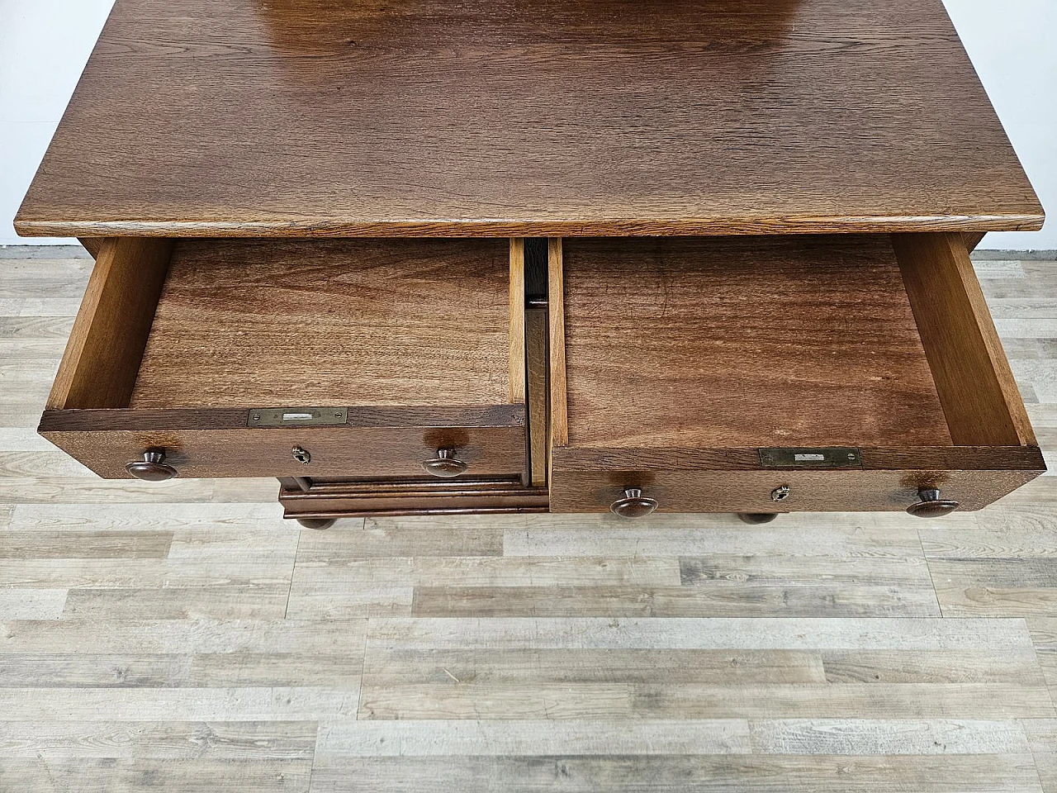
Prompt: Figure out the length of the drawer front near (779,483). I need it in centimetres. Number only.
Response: 45.2

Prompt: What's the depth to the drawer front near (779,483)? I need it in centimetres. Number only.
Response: 82.2

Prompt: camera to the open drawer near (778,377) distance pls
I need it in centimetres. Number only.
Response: 91.4

